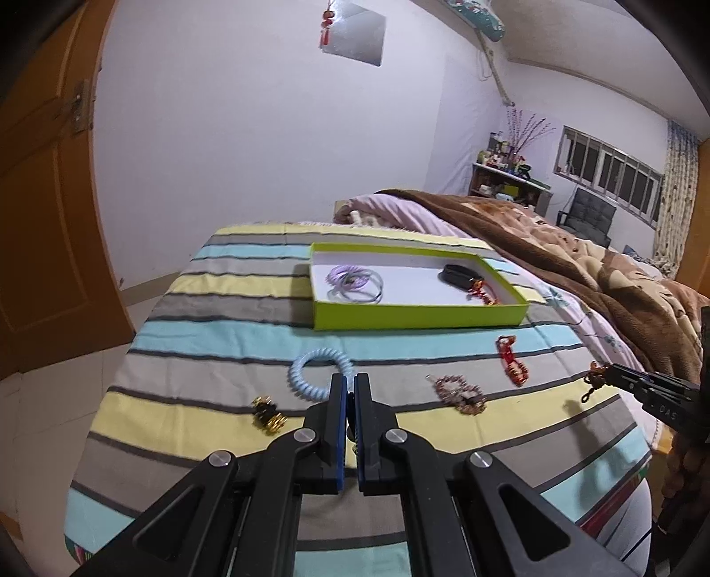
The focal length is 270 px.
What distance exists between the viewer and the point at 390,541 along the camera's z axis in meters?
0.12

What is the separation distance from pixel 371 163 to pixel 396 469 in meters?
1.73

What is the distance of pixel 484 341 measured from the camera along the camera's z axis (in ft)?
0.96

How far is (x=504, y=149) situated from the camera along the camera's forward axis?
2.08m

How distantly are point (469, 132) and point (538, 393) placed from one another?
2474mm

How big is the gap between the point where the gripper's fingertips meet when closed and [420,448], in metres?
0.07

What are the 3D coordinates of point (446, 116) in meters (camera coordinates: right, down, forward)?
(0.726, -1.489, 1.623)

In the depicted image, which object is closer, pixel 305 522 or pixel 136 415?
pixel 305 522

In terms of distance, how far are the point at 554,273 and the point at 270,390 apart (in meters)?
0.84

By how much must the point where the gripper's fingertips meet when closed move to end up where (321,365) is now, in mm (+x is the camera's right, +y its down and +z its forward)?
(-27, 15, 109)

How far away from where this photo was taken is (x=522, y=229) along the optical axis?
0.94 meters

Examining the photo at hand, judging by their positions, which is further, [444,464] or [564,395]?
[564,395]

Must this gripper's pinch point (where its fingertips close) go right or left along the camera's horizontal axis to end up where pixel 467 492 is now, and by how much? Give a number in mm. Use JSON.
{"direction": "right", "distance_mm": 31}

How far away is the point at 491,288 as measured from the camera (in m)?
0.39

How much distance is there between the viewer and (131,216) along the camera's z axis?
0.87m

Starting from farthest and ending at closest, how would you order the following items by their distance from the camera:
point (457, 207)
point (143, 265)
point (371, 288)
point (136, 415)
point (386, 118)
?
point (386, 118) → point (143, 265) → point (457, 207) → point (371, 288) → point (136, 415)

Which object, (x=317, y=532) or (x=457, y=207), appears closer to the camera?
(x=317, y=532)

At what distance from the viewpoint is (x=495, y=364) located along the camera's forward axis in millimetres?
263

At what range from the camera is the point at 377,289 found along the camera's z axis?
35.3cm

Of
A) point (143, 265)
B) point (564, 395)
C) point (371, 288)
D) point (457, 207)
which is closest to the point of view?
point (564, 395)

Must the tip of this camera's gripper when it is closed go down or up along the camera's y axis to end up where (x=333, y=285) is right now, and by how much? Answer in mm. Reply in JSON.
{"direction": "up", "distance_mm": 66}

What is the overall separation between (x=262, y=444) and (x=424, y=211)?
2.404 feet

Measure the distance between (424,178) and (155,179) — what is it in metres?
1.78

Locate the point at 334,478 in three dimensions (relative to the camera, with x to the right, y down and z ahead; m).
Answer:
(-0.005, 0.045, 0.062)

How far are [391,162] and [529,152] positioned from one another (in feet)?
5.45

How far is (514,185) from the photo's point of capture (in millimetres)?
2067

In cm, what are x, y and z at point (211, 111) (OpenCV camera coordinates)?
(-61.1, -86.3, 83.5)
